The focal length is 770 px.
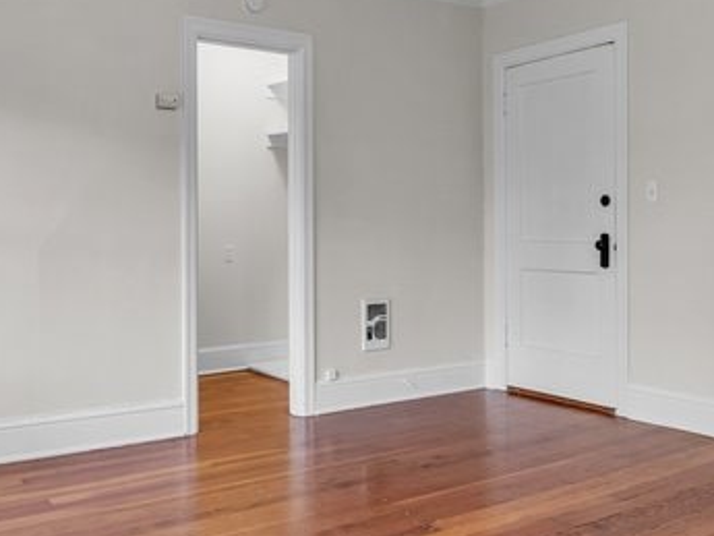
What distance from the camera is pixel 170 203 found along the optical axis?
4013mm

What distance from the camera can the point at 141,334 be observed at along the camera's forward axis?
3.94m

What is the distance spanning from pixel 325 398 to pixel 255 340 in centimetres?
171

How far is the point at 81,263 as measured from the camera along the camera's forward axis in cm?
374

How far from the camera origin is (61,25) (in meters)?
3.64

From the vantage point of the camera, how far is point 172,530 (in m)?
2.82

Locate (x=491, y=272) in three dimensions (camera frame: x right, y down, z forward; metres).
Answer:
(0.90, 0.02, 5.37)

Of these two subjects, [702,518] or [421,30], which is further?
[421,30]

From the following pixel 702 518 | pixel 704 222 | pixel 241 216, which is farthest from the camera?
pixel 241 216

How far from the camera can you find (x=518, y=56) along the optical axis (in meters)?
5.14

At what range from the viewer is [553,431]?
4.28 m

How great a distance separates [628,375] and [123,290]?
2867 mm

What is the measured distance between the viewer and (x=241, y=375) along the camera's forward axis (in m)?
5.88

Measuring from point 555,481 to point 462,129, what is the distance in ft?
8.57

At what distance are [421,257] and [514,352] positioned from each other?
910 millimetres

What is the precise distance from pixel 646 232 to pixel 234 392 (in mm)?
2786

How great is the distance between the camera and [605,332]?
4700mm

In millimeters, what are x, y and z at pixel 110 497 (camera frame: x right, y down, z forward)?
(-1023, 951, 3144)

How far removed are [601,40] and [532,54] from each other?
0.50 metres

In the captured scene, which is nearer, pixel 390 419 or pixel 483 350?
pixel 390 419

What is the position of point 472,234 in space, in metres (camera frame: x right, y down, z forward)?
(0.78, -0.23, 5.37)

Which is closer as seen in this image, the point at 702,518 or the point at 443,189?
the point at 702,518

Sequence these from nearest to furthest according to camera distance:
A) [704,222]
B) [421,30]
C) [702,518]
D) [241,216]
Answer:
[702,518] → [704,222] → [421,30] → [241,216]
